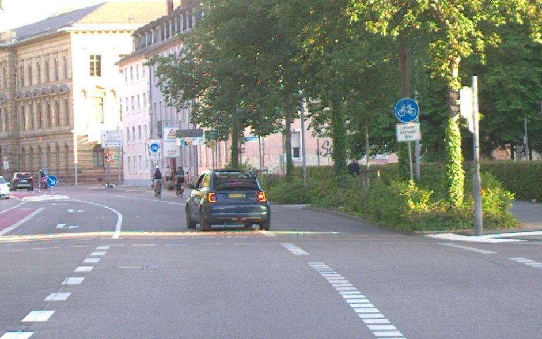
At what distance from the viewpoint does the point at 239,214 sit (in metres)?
47.4

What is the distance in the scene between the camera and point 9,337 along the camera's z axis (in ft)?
58.9

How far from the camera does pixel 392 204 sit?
51.0 meters

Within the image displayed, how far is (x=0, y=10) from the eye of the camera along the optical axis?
137 ft

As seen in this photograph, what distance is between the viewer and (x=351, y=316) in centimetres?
2025

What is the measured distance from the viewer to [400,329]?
1865 centimetres

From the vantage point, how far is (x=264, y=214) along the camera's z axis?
47352 millimetres
